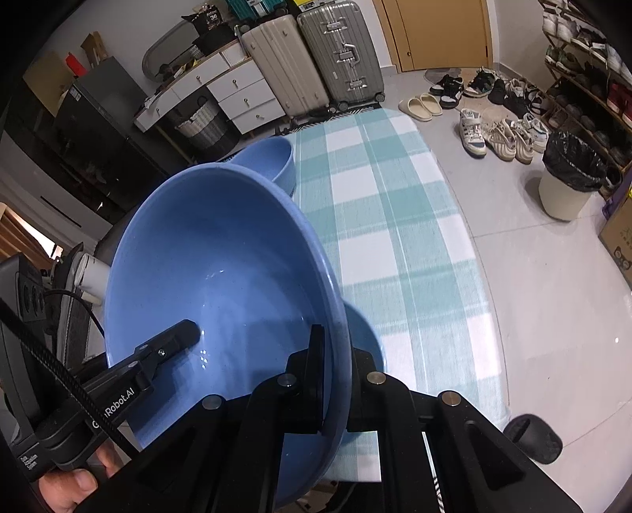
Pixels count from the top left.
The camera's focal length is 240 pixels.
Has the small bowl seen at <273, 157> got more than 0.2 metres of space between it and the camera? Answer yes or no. yes
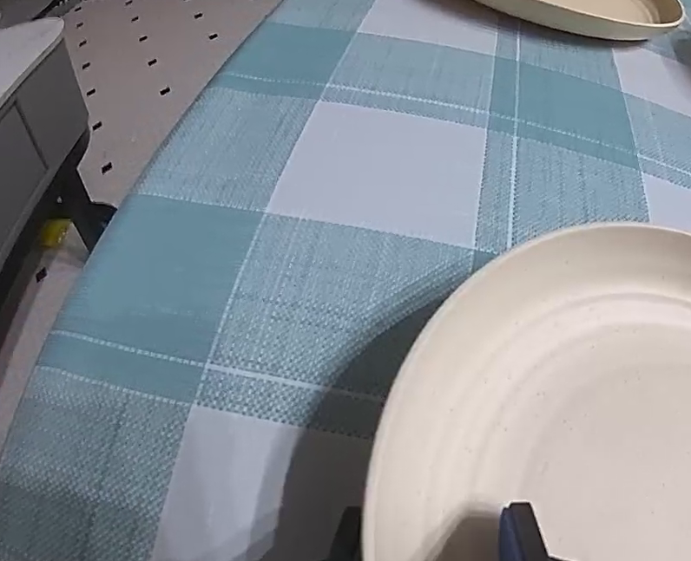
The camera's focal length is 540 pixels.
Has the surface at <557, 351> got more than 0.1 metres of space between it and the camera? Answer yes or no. yes
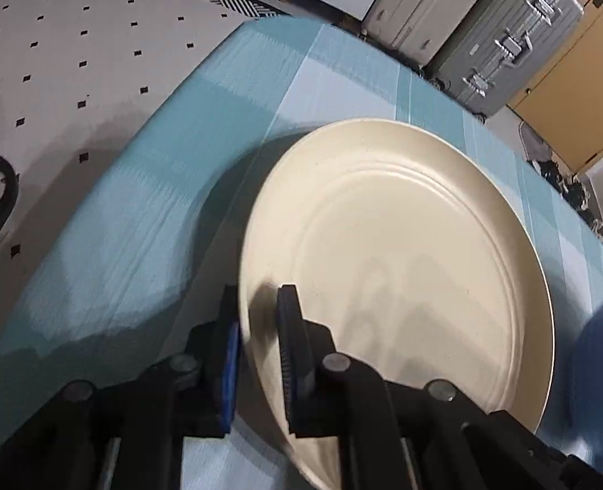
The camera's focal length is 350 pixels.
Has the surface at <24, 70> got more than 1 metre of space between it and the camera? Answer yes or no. no
